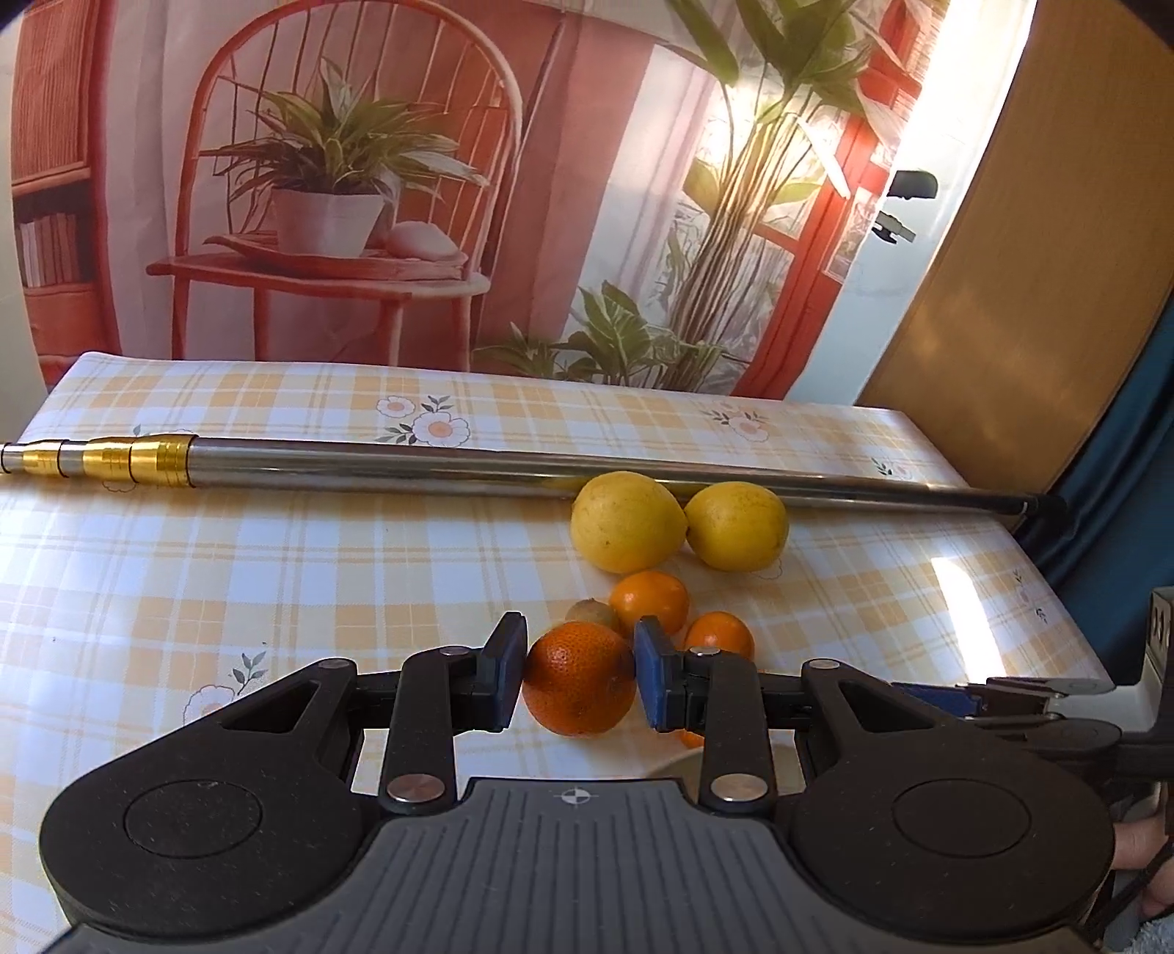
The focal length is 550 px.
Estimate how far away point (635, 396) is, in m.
0.46
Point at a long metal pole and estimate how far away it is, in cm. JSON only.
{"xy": [161, 459], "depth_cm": 23.9}
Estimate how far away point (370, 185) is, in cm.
52.6
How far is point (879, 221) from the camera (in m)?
0.79
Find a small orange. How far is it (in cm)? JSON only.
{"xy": [723, 630], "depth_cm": 25.1}
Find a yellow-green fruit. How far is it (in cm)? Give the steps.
Location: (739, 525)
Edges: (733, 482), (741, 571)
Span in the image = √((741 − 733)² + (571 − 482)²) = 89 px
Real span ≈ 5.1 cm
Distance from the camera = focal length × real span ÷ span in the image = 550 × 5.1 ÷ 89 = 31.5 cm
